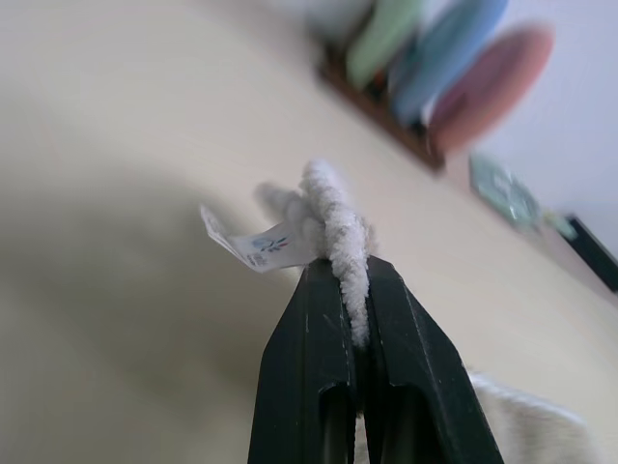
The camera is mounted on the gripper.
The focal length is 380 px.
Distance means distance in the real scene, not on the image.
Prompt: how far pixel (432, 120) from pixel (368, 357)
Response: 19.5 in.

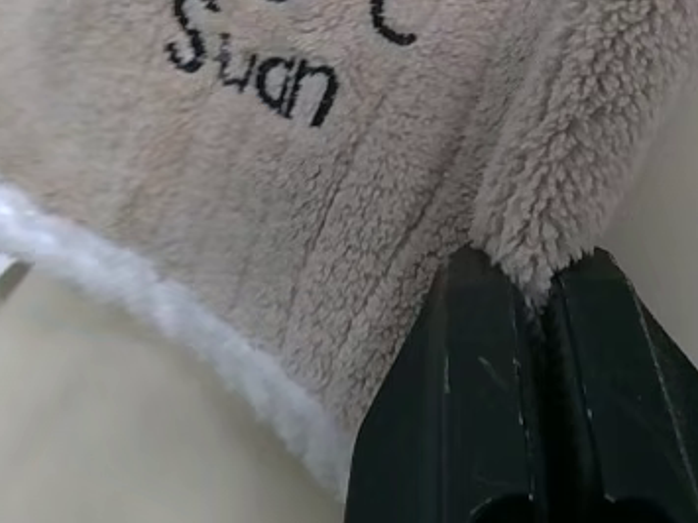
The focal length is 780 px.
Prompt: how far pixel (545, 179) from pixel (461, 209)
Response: 0.7 in.

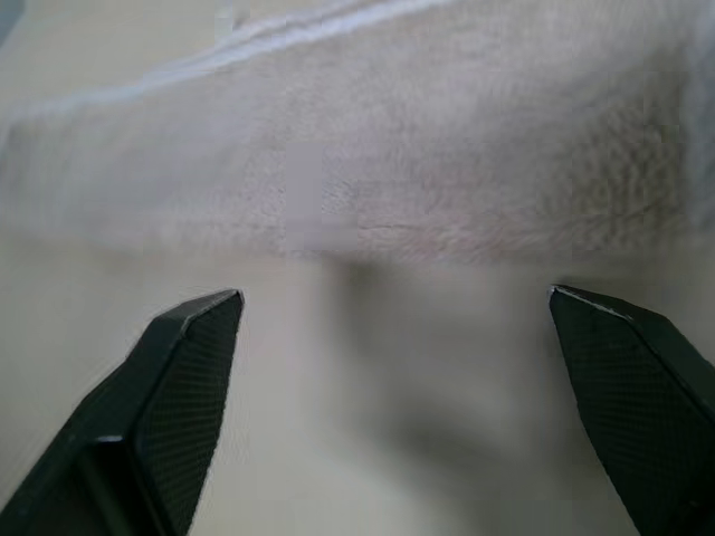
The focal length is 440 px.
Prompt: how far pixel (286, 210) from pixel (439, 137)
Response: 2.1 in.

